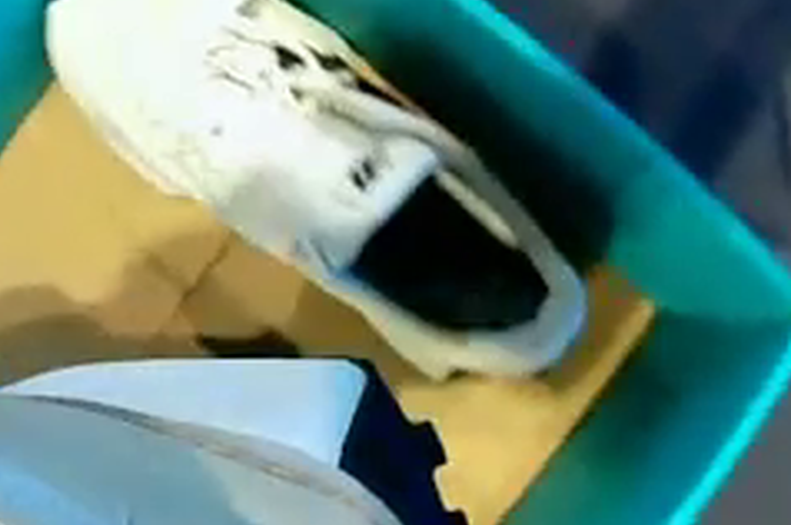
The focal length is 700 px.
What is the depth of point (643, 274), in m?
0.360
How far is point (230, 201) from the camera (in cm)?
26.6
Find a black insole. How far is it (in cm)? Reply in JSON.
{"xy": [427, 257], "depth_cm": 32.1}
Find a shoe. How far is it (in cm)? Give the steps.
Pixel: (214, 88)
Endpoints: (250, 238), (387, 89)
Apparent span = √((387 - 250)² + (238 - 89)²) = 202 px
Real span ≈ 7.9 cm
Depth = focal length × real span / apparent span = 700 × 7.9 / 202 = 27.4 cm
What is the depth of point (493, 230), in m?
0.320
